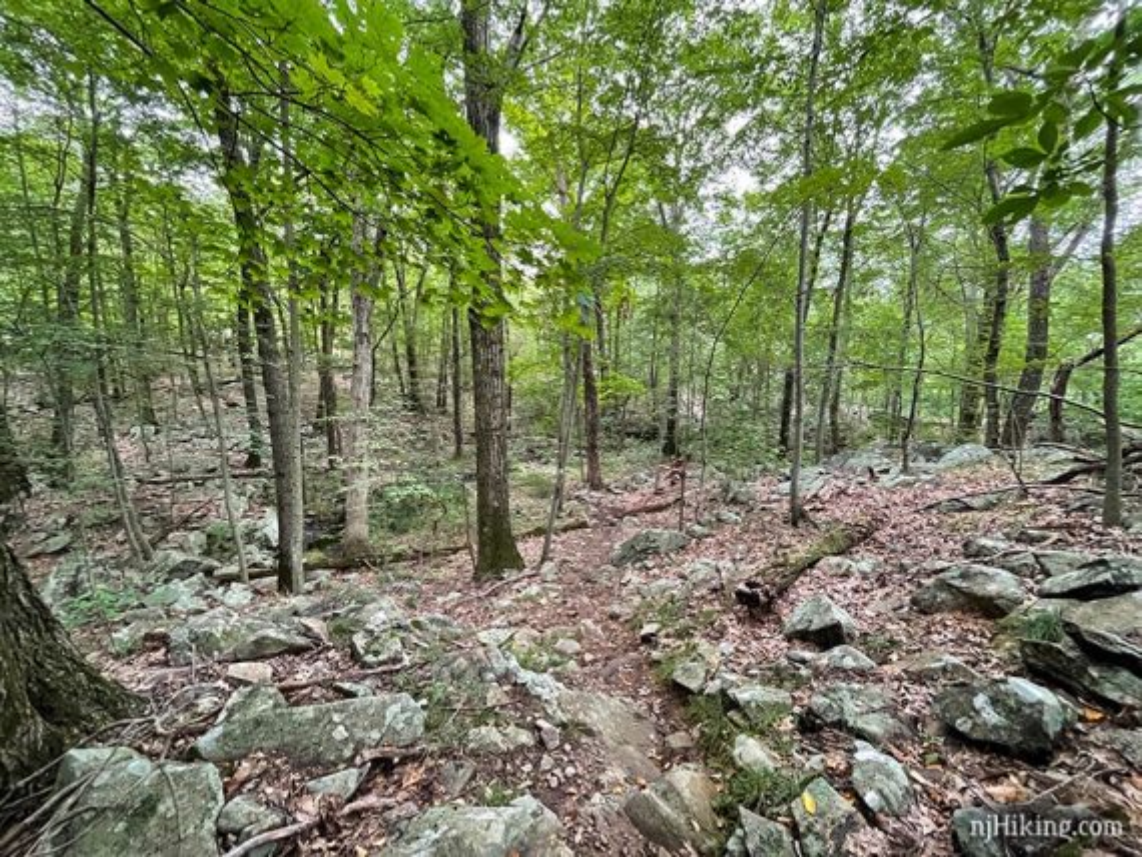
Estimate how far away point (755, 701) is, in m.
2.60
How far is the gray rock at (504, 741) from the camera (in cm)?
220.0
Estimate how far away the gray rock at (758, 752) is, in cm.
225.4
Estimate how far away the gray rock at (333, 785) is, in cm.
180.9
